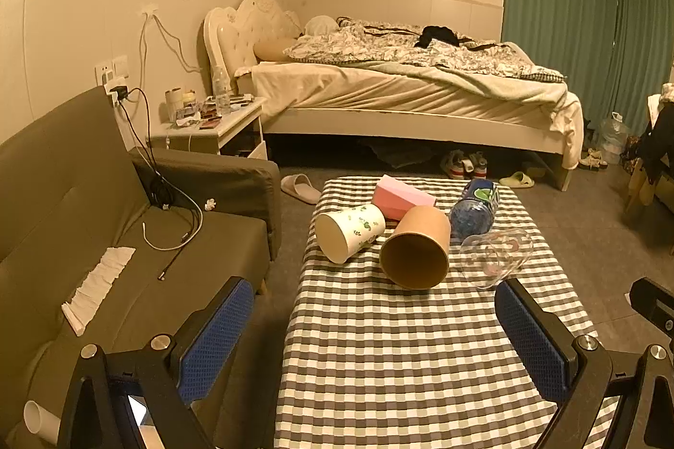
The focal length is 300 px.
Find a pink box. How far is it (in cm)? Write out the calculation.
Pixel: (396, 197)
Opposite edges: (394, 219), (409, 185)
Span in the image = √((409 - 394)² + (219 - 185)²) = 37 px
Physical span ≈ 5.9 cm
Distance from the camera = focal length · physical span / span in the image = 300 · 5.9 / 37 = 47.8 cm
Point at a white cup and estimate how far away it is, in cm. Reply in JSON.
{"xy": [342, 232], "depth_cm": 36.3}
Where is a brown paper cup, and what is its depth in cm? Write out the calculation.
Pixel: (414, 256)
Opposite edges: (397, 283), (446, 216)
Span in the image = √((446 - 397)² + (283 - 216)²) = 83 px
Physical span ≈ 11.0 cm
Distance from the camera = focal length · physical span / span in the image = 300 · 11.0 / 83 = 39.8 cm
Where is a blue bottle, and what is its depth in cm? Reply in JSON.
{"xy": [473, 212], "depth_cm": 42.8}
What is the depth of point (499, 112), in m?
1.386
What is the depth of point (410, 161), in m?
1.745
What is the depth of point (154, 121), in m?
0.970
